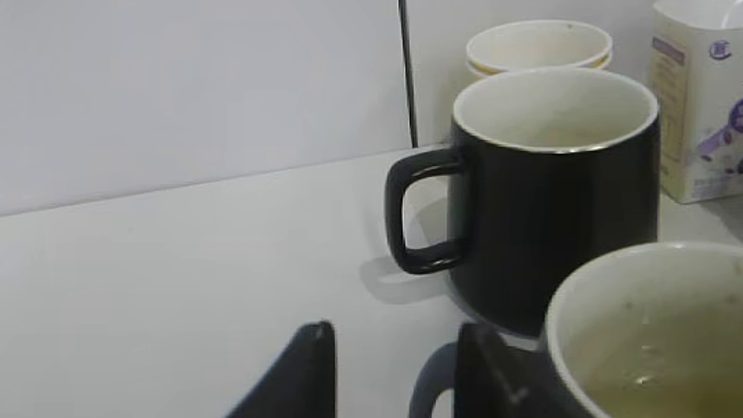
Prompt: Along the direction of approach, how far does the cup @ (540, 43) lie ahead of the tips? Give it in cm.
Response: 27.0 cm

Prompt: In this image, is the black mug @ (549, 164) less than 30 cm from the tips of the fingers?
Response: yes

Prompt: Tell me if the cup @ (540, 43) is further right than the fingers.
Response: yes

